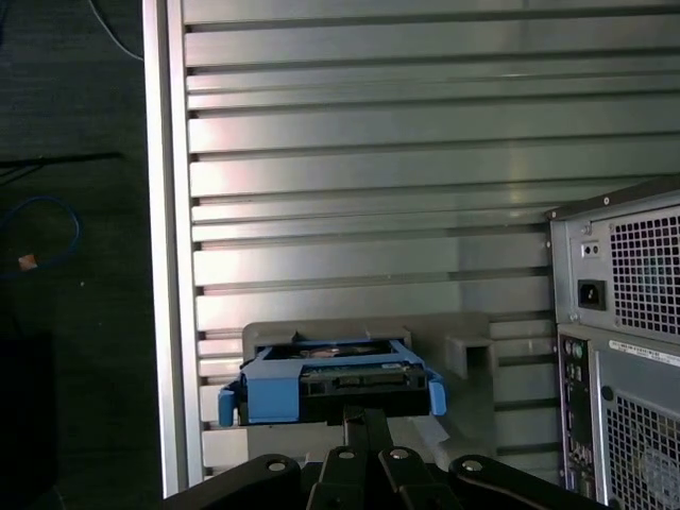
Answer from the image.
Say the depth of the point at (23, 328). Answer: 1172mm.
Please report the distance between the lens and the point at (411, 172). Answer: 380mm.
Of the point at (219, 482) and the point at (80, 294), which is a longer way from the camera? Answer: The point at (80, 294).
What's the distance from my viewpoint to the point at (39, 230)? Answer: 1189mm.
